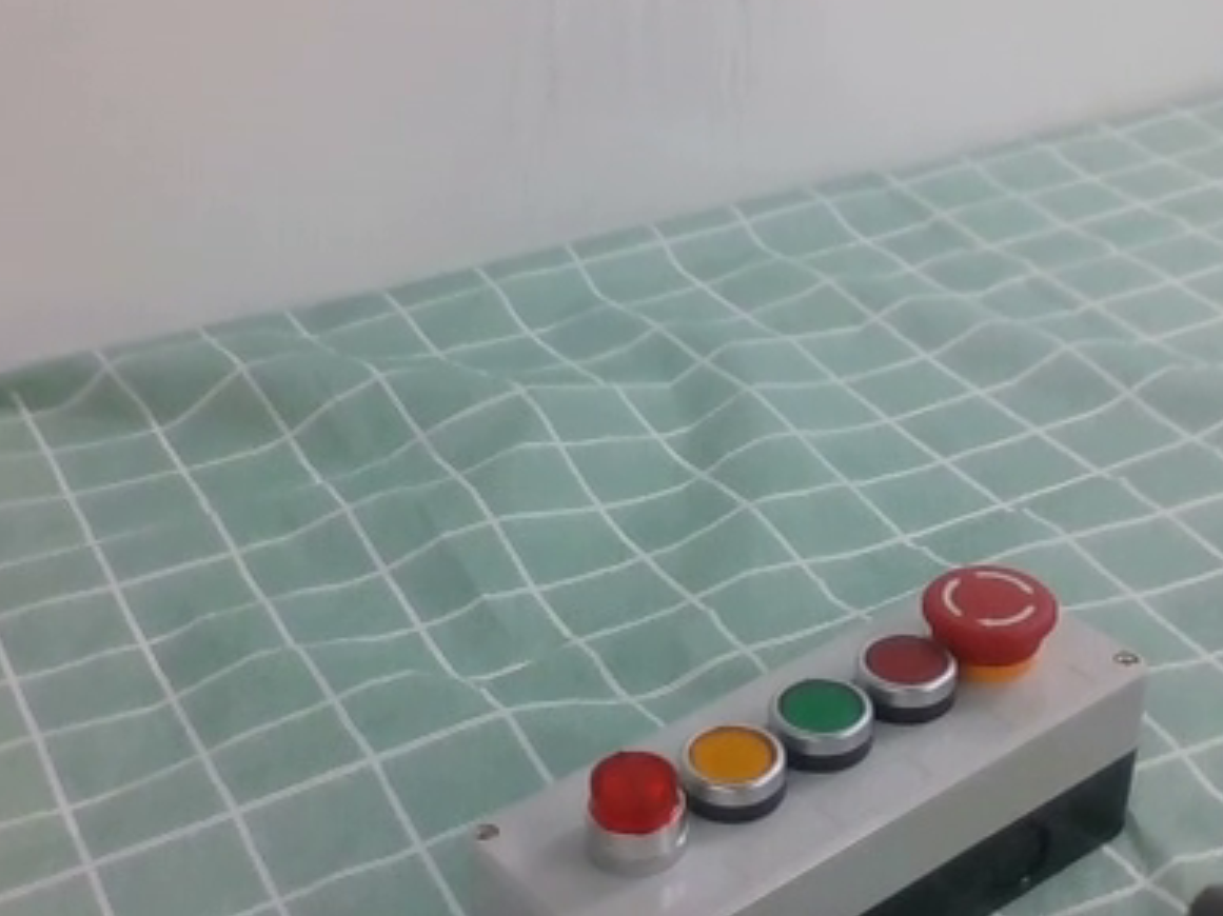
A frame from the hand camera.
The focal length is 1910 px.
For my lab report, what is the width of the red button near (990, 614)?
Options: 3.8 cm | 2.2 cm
3.8 cm

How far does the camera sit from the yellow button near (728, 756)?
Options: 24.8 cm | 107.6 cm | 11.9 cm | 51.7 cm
51.7 cm

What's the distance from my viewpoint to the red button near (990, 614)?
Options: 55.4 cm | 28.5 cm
55.4 cm

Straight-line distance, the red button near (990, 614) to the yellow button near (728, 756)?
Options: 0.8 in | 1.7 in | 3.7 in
3.7 in

